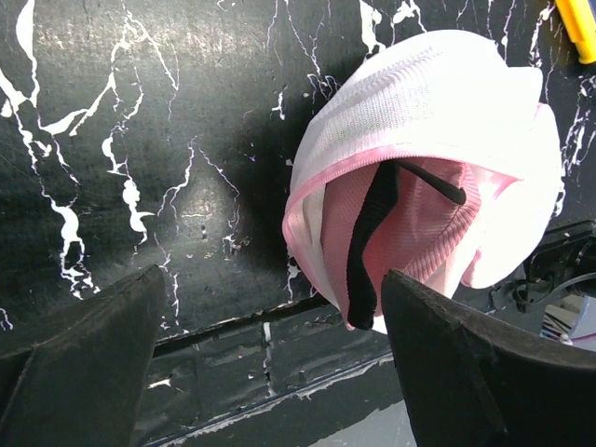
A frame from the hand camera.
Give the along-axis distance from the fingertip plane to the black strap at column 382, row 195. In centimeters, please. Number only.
4.4
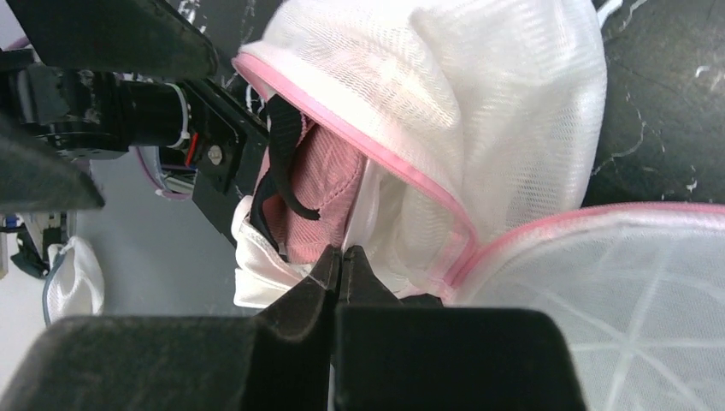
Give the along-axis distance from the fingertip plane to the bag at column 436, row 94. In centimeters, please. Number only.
2.7
